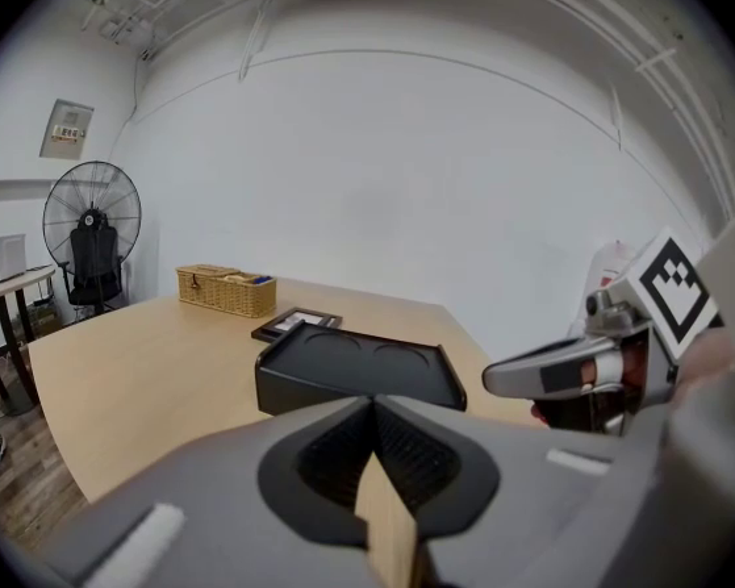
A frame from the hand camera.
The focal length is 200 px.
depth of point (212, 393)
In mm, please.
212 millimetres
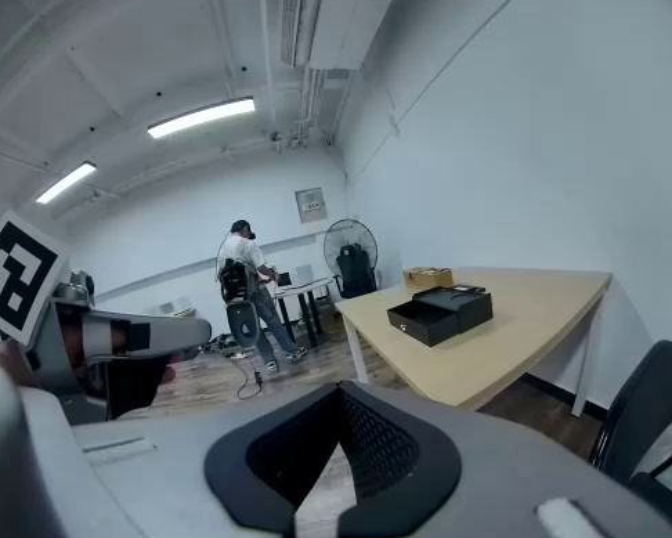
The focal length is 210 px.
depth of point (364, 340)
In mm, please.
2251 millimetres
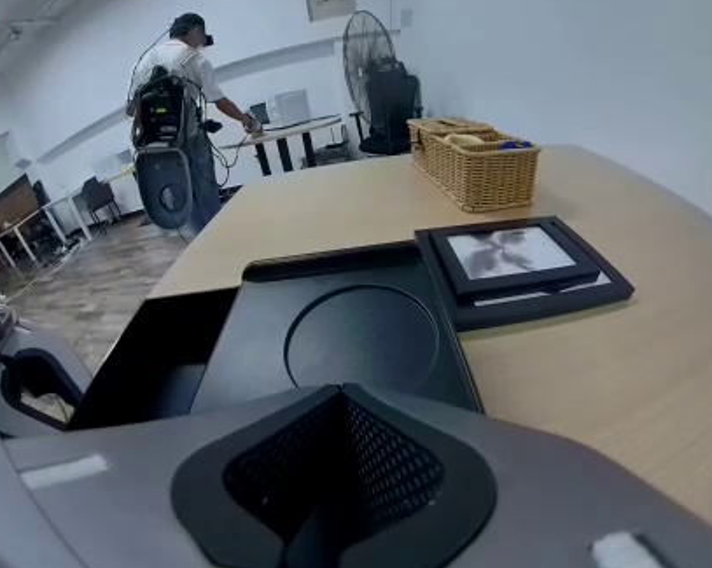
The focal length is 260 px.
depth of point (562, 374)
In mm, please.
167 millimetres
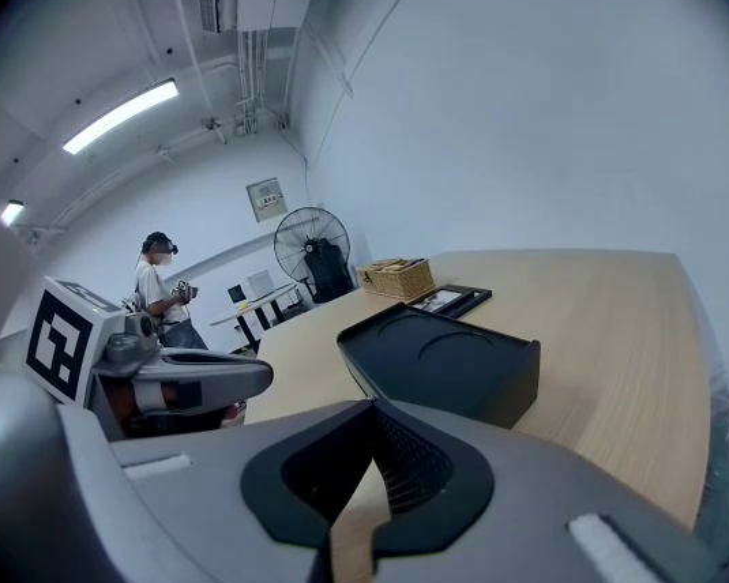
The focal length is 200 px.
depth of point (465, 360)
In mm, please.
184 millimetres
